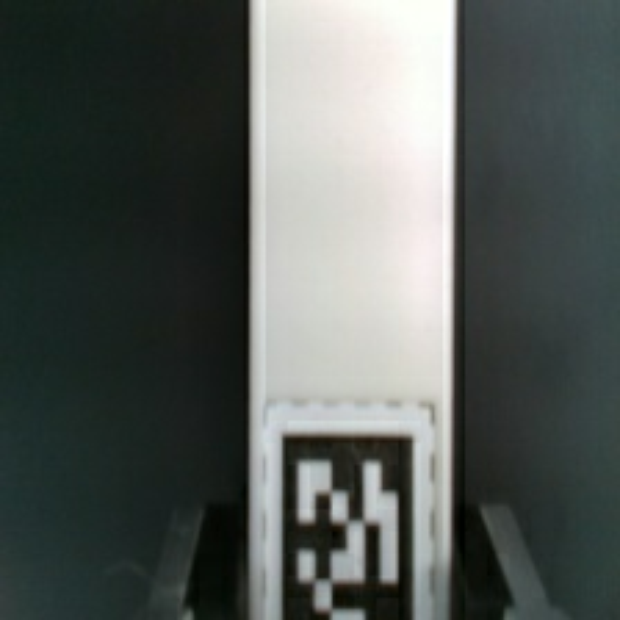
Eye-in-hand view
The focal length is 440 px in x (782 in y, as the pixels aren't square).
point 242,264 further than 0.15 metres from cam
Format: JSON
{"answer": false}
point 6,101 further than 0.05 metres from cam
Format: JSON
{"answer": true}
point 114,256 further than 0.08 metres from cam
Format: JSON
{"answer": true}
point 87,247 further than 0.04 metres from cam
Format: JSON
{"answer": true}
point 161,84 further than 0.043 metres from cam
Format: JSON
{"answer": true}
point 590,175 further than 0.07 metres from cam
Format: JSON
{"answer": true}
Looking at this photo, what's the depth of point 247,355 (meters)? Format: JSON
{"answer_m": 0.104}
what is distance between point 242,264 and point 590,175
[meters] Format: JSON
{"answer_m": 0.079}
